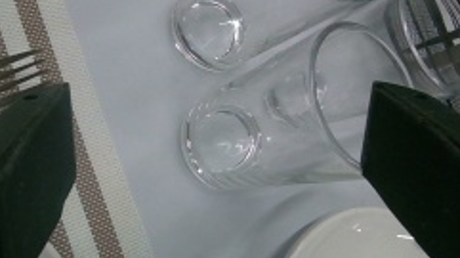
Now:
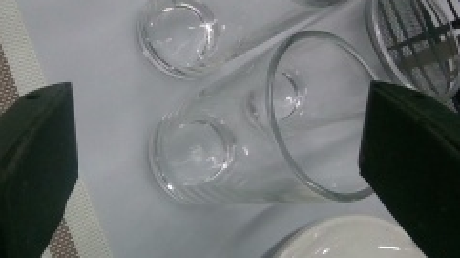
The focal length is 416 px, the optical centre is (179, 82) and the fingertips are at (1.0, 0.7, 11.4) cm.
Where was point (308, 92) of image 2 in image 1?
[327, 88]
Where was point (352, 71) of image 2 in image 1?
[379, 65]
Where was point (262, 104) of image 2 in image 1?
[287, 97]
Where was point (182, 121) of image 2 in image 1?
[210, 111]
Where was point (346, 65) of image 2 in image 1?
[375, 59]
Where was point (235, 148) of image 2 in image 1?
[260, 138]
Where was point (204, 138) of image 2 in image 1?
[231, 127]
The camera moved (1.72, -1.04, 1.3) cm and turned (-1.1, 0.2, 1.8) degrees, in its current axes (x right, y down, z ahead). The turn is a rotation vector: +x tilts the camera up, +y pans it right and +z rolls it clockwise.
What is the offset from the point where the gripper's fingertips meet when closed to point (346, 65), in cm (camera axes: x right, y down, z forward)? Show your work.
In image 1: (375, 59)
Lens distortion: small
Corrected for the turn = (375, 59) rotated by (1.1, -0.2, -1.8) degrees = (373, 45)
Disparity in x = 373 - 346 = 27 px
Pixels from centre = 373 - 179 = 194 px
Depth = (focal length × move right - pixels from centre × move ahead) / disparity = (416 × 1.72 - 194 × 1.3) / 27 = (715.52 - 252.2) / 27 = 463.32 / 27 = 17.2 cm
Right of the camera = (x - centre x) × depth / focal length = (346 - 179) × 17.2 / 416 = 6.9 cm
Down from the camera = (y - centre y) × depth / focal length = (65 - 82) × 17.2 / 416 = -0.7 cm
From the fingertips = (right, down, depth) - fingertips = (6.9, -0.7, 17.2) - (1.0, 0.7, 11.4) = (5.9, -1.4, 5.8) cm
Would closing now pinch that exact spot? no
